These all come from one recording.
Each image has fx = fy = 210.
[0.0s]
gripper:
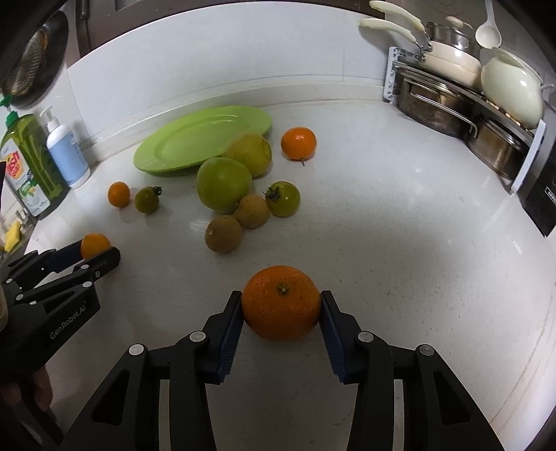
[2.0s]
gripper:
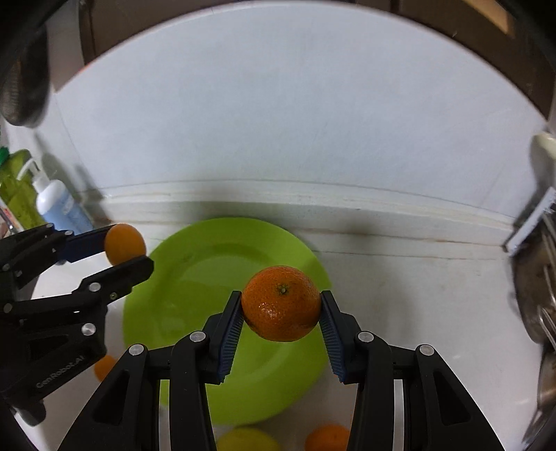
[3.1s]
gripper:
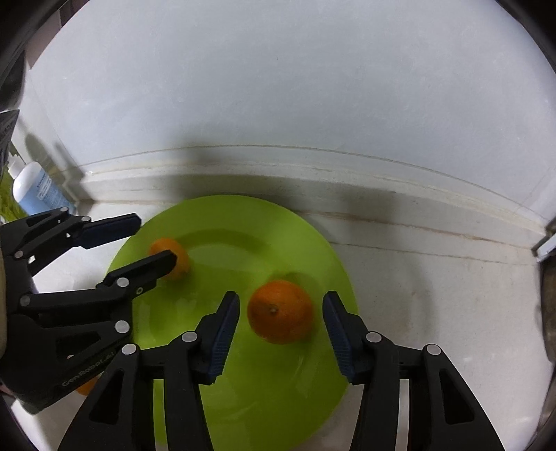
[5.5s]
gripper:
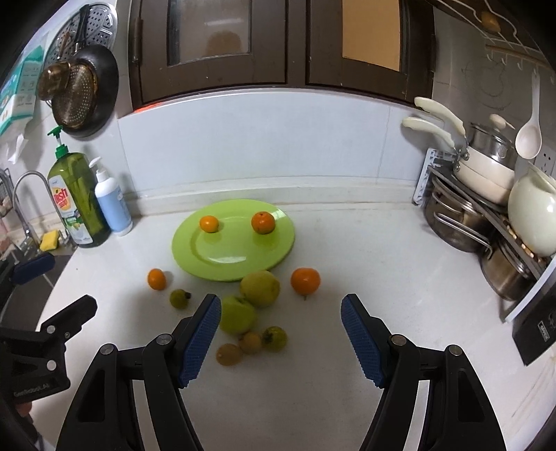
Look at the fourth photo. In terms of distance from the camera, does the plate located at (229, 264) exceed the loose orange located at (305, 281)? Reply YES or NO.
YES

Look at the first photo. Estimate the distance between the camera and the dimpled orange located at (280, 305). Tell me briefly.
Approximately 0.09 m.

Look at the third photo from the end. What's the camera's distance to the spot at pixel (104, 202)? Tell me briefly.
0.26 m.

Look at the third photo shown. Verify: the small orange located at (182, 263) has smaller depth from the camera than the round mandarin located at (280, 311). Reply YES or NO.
NO

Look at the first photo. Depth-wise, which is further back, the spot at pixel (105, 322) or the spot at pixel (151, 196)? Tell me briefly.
The spot at pixel (151, 196), I'd say.

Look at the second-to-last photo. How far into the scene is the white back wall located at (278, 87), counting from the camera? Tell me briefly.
Around 0.11 m.

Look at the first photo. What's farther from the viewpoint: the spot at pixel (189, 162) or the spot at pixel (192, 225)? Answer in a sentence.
The farther one is the spot at pixel (189, 162).

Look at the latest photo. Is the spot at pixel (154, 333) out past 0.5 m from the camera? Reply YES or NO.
NO

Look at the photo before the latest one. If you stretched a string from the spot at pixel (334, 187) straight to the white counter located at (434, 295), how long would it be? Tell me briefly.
Around 0.14 m.

